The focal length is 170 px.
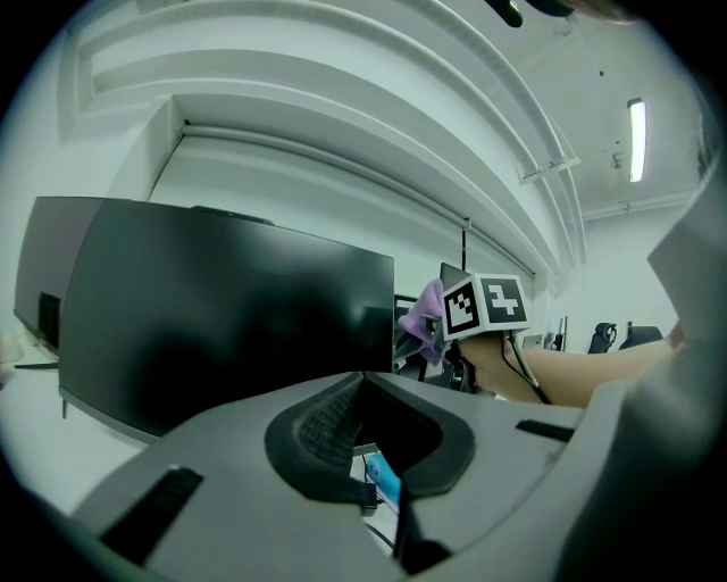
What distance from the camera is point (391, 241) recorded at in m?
0.84

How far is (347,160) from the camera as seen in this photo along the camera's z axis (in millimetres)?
714

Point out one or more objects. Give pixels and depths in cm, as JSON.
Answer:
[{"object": "cloth", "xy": [427, 314], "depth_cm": 32.0}]

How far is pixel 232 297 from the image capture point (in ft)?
0.60

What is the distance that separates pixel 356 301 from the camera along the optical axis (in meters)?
0.26

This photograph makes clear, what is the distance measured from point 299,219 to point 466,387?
29.08 inches

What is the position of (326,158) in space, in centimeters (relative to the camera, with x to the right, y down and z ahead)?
(-16.7, -60.1, 68.9)

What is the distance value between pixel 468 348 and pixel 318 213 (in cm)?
71.4

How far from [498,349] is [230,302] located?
331 mm

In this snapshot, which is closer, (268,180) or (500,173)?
(268,180)

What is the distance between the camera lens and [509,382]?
0.15m

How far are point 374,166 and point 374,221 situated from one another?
0.963 feet

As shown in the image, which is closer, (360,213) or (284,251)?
(284,251)

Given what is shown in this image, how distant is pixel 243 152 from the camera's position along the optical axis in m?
0.55

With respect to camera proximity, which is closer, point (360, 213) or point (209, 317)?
point (209, 317)

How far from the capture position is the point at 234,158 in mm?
538

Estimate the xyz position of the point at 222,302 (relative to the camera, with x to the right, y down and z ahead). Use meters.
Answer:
(-0.172, 0.020, 0.177)

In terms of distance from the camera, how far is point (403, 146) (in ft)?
2.11
